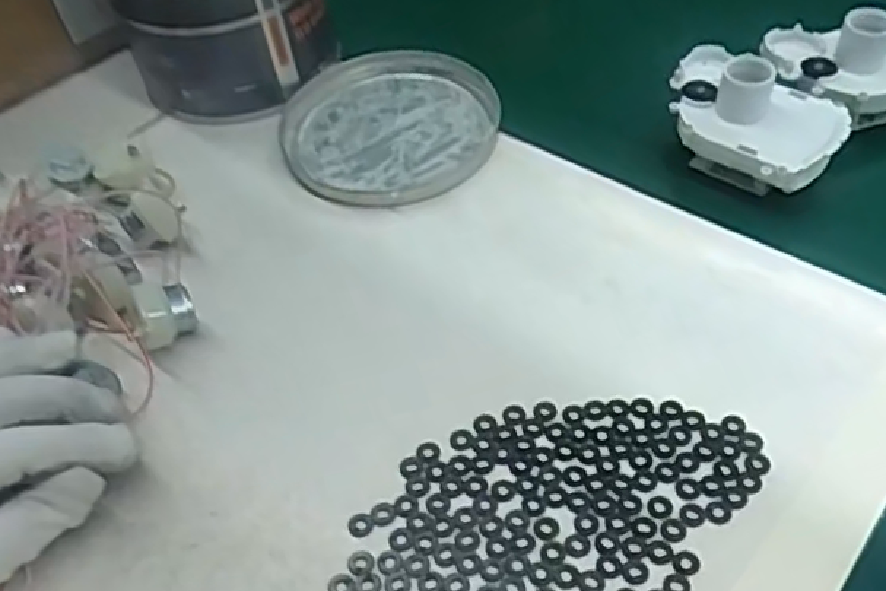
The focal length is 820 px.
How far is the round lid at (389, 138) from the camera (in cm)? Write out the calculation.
Opposite edges: (279, 128), (498, 128)
Physical span ~ 13.3 cm
Span in the image = 498 - 279 = 219 px
Depth = focal length * physical span / span in the image = 820 * 13.3 / 219 = 49.8 cm
